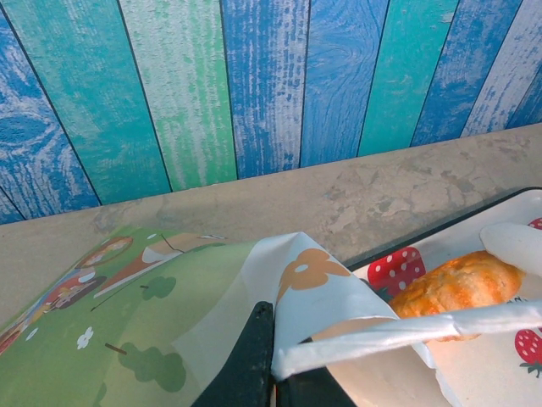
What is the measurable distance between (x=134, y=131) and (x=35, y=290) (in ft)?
0.661

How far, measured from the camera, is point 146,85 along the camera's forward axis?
0.360m

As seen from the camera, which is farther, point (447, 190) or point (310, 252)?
point (447, 190)

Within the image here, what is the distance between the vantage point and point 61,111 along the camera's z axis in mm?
354

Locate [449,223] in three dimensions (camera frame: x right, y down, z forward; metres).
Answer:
(0.209, 0.023, 0.388)

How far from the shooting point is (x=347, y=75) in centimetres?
41.9

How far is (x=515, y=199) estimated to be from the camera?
0.414 metres

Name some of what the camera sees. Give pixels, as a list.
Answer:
- green picture card [102, 322]

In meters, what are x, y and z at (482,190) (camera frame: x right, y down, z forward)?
(0.286, -0.018, 0.447)

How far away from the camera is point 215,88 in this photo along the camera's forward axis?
15.13 inches

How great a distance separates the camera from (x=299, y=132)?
45.8cm

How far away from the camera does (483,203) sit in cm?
43.0

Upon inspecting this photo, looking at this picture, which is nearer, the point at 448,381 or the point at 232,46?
the point at 448,381

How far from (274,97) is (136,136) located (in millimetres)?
175

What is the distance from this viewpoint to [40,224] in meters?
0.405

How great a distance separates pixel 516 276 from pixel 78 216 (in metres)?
0.468

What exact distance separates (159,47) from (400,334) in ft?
1.167

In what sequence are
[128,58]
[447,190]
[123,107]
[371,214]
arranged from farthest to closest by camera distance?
[447,190]
[371,214]
[123,107]
[128,58]
